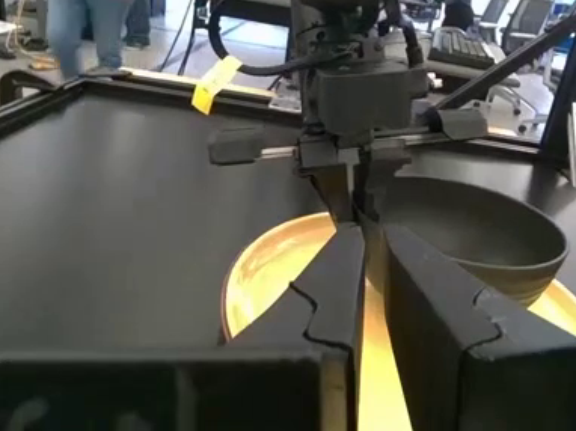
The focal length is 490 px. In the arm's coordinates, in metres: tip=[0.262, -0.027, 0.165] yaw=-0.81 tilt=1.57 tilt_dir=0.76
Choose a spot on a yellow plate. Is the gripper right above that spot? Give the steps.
Yellow plate: at (281, 252)
Where the gripper would land: below the picture
Error right in the picture: about -0.026 m
Error up in the picture: about 0.244 m
Picture right, in the arm's axes = (cos(yaw), sin(yaw)) = (cos(-0.81), sin(-0.81)) = (0.689, -0.724)
Picture up, in the arm's axes = (-sin(yaw), cos(yaw)) = (0.724, 0.689)
Move = error right * picture right + error up * picture up = -0.026 * (0.689, -0.724) + 0.244 * (0.724, 0.689) = (0.159, 0.187) m
New position = tip + move = (0.262, -0.027) + (0.159, 0.187) = (0.421, 0.160) m
Length of the move = sqrt(0.159^2 + 0.187^2) = 0.245 m
Lined up (within 0.02 m)? 0.245 >= 0.02, so no
